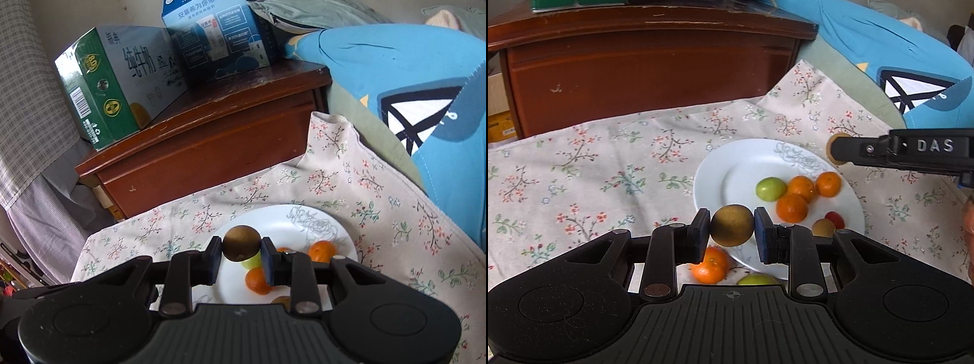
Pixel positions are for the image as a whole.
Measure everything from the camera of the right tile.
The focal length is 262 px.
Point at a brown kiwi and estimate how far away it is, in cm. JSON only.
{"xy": [732, 225], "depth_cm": 13.5}
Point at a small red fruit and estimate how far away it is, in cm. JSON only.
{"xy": [836, 219], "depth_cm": 26.2}
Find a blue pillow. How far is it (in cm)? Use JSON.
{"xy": [891, 50], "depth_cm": 29.6}
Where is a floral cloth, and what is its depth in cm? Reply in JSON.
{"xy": [594, 176], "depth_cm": 26.5}
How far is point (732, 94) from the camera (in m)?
0.42
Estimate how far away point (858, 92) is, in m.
0.36
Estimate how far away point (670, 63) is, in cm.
33.0
